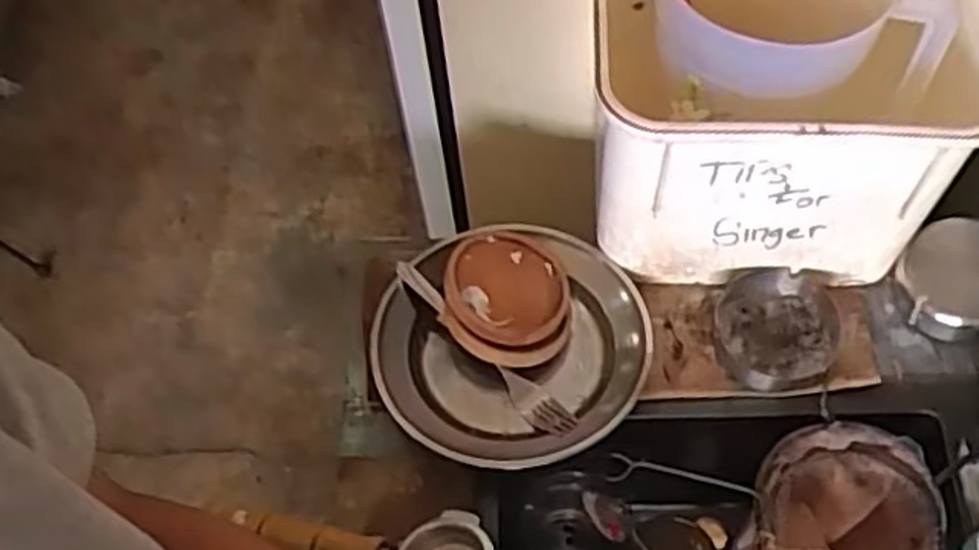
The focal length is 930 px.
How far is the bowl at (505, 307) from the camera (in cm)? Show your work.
Edge pixels: (507, 231), (507, 367)
True size: about 10.8 cm
Size in pixels = 367 - 231 = 136 px
Distance from the camera = focal length * true size / size in pixels = 930 * 10.8 / 136 = 73.9 cm
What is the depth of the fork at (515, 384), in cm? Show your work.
Edge pixels: (395, 273), (565, 432)
True size: about 18.2 cm
Size in pixels = sqrt((565 - 395)^2 + (432 - 273)^2) = 233 px
Distance from the camera = focal length * true size / size in pixels = 930 * 18.2 / 233 = 72.6 cm
